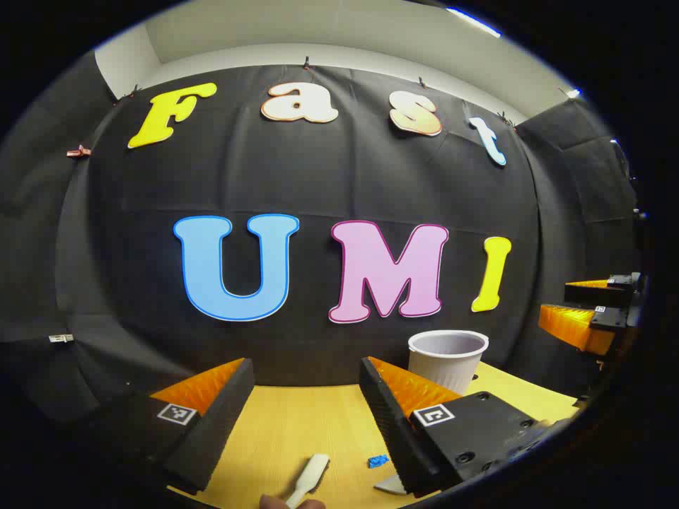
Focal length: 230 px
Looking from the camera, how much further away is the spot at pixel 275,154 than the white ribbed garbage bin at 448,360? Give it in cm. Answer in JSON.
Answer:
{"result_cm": 12}
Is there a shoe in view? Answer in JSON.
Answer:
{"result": false}
